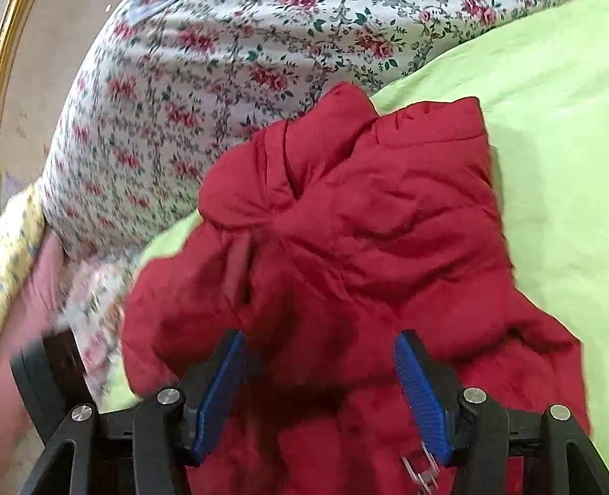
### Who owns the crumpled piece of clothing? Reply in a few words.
Can't tell from the photo.

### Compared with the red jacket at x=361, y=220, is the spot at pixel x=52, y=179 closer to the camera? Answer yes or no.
no

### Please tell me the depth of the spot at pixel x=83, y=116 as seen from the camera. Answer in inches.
16.3 in

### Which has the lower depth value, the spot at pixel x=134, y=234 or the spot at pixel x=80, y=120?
the spot at pixel x=80, y=120

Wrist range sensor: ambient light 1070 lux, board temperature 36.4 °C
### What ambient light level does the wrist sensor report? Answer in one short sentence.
The sensor reports an ambient light level of 1070 lux.

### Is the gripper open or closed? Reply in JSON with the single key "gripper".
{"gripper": "open"}

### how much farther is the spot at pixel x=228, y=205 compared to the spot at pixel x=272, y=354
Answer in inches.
7.2 in

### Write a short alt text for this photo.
A robot gripper with two fingers reaches toward a crumpled red garment on a light green surface beside floral fabric.

